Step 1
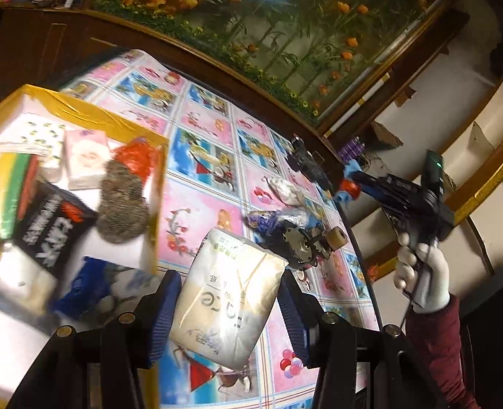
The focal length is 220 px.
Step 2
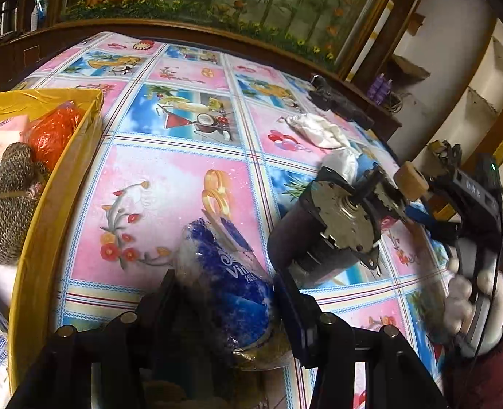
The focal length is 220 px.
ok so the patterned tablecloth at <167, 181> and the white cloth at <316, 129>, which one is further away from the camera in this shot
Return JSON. {"estimate": "white cloth"}
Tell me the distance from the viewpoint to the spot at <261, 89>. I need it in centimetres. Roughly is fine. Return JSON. {"estimate_cm": 38}
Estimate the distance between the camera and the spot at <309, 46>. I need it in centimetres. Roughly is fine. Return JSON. {"estimate_cm": 110}
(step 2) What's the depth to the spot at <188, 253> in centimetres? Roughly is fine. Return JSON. {"estimate_cm": 10}
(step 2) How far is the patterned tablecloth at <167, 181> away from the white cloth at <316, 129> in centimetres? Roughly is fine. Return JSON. {"estimate_cm": 21}
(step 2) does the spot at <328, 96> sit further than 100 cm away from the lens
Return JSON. {"estimate": false}
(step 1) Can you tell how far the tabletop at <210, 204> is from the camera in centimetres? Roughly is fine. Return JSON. {"estimate_cm": 32}
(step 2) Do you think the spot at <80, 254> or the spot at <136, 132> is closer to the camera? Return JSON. {"estimate": "spot at <80, 254>"}
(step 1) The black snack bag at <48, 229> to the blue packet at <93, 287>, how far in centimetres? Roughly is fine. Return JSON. {"estimate_cm": 6}
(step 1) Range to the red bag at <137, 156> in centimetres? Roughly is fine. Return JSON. {"estimate_cm": 23}
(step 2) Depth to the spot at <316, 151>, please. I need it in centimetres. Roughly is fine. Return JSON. {"estimate_cm": 29}
